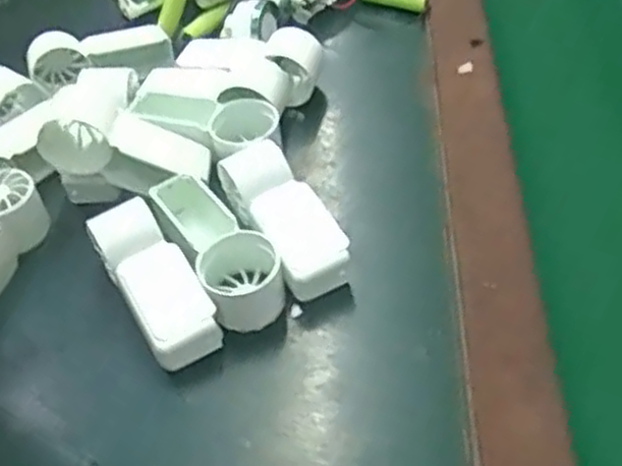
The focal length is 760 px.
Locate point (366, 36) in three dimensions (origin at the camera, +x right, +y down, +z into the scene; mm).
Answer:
(40, -141, 547)

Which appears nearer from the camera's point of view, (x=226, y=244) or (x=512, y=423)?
(x=512, y=423)

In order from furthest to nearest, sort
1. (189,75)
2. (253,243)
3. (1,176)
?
1. (189,75)
2. (1,176)
3. (253,243)

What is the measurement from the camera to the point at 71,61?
1.676ft

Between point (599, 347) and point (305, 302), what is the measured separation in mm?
165

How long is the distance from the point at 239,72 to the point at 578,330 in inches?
9.75

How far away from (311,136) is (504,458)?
23.3 centimetres

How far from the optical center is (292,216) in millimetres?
394

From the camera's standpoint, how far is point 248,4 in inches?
19.88

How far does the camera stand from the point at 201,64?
1.596 ft

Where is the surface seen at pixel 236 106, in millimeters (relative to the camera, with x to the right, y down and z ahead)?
(-43, -74, 440)

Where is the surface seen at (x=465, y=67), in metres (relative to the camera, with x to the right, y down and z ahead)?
(0.100, -0.108, 0.498)

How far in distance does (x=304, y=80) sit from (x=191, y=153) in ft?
0.318

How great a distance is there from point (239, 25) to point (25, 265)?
0.211 metres

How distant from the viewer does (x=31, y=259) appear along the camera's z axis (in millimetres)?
422

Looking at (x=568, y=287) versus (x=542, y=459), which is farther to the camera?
(x=568, y=287)

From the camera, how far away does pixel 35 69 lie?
494 millimetres

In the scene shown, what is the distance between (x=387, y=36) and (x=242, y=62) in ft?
0.401

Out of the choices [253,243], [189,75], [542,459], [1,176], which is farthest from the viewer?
[189,75]

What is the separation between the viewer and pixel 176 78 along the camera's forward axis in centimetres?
49.0

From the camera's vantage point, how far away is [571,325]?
427 millimetres

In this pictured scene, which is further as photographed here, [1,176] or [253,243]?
[1,176]

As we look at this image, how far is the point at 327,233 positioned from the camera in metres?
0.383
